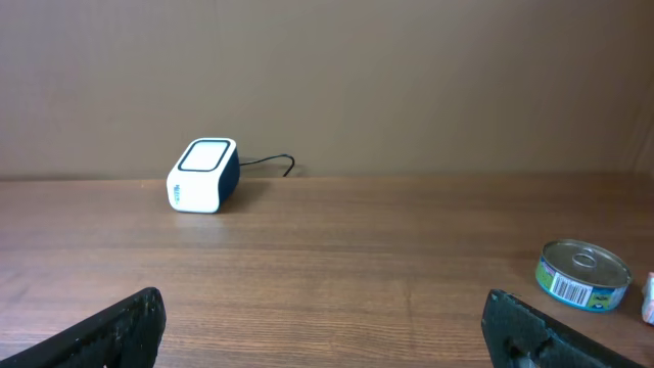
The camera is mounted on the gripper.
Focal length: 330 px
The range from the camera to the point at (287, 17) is 55 centimetres.
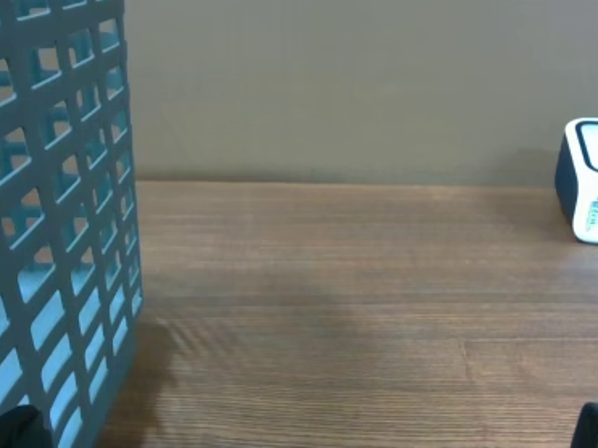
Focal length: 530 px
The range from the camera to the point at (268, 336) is 38 centimetres.
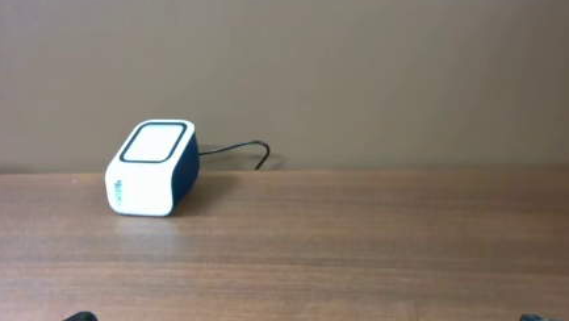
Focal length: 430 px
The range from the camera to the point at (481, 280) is 38 centimetres.
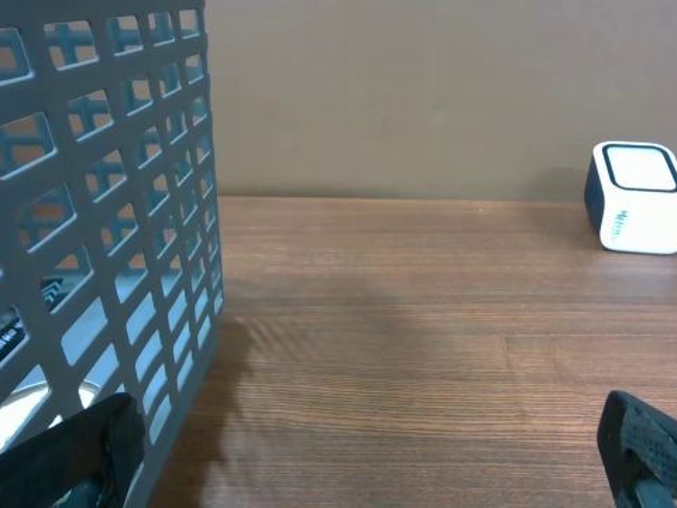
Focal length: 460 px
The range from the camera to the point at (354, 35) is 55 centimetres.
